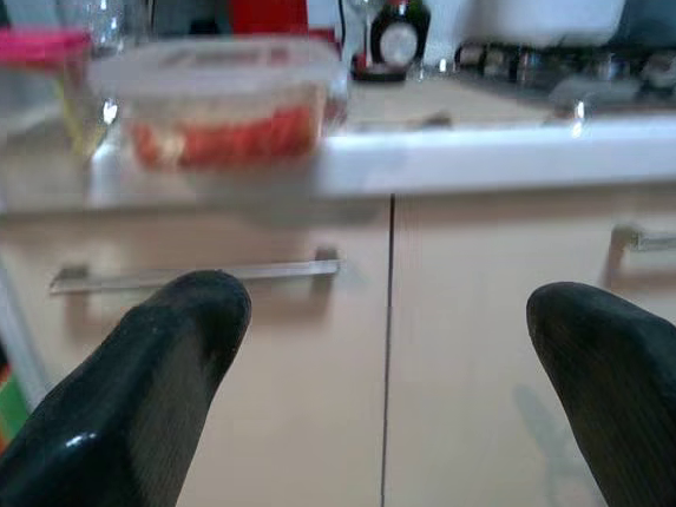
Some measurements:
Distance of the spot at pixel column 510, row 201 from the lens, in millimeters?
340

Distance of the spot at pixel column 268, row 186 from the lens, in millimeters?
311

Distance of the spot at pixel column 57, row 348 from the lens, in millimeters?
376

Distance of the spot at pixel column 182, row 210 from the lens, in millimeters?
321

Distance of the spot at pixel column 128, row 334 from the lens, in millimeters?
71

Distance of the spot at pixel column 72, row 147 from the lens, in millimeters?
287

